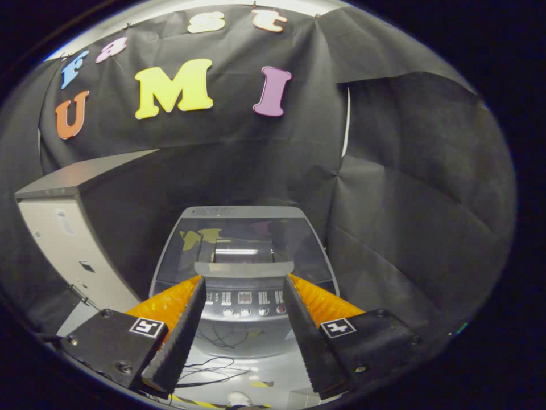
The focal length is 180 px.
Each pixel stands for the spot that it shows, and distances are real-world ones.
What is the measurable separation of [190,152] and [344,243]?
73.7 centimetres

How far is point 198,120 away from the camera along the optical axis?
0.510 m

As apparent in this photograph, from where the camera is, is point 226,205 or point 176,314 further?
point 226,205

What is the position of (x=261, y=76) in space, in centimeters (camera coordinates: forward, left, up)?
(47.4, 1.6, 50.4)

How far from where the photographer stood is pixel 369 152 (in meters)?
0.607

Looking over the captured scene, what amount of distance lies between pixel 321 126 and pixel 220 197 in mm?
499

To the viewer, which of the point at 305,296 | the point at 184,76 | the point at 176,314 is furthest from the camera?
the point at 184,76

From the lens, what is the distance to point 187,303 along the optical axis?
8.9 cm

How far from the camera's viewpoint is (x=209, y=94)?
468 mm

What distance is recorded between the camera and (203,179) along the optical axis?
2.059 ft

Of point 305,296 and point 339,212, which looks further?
point 339,212

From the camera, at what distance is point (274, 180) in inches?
27.61

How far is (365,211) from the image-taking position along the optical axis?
25.86 inches

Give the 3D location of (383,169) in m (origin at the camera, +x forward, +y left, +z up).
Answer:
(0.582, -0.417, 0.148)

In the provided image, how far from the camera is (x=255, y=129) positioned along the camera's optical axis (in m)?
0.585

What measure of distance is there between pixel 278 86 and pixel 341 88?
0.254m

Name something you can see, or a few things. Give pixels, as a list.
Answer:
- pale cabinet [66,239]
- grey top-loading washing machine [243,336]

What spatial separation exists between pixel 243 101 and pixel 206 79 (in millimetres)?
161
